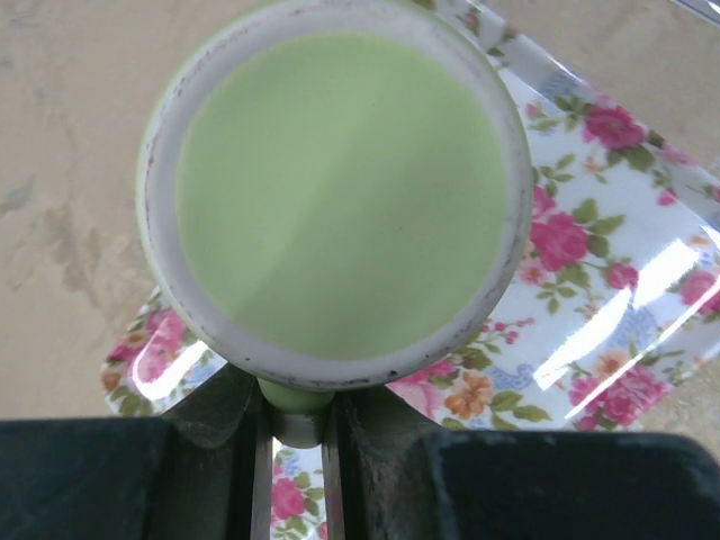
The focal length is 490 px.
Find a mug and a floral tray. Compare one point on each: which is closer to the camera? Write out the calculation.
Mug: pixel (302, 377), depth ≈ 7.2 cm
Floral tray: pixel (639, 289), depth ≈ 21.3 cm
Comparison: 7.2 < 21.3
Answer: mug
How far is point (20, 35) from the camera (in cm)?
31.7
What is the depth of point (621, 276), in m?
0.21
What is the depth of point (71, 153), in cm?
31.3
